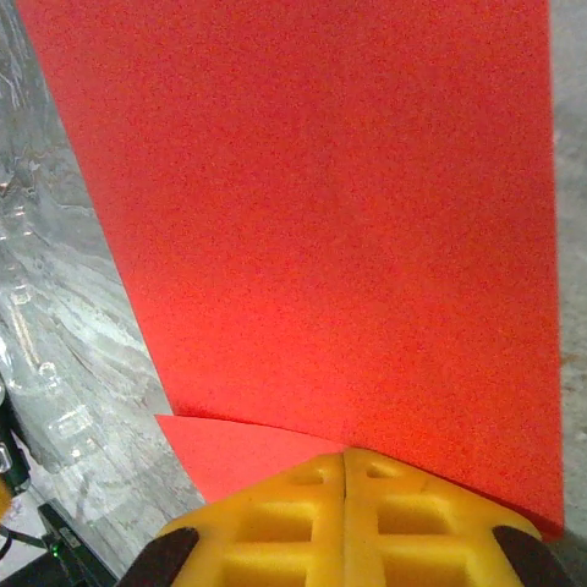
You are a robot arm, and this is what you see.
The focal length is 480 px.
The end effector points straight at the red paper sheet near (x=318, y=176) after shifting 0 inches left and 2 inches up.
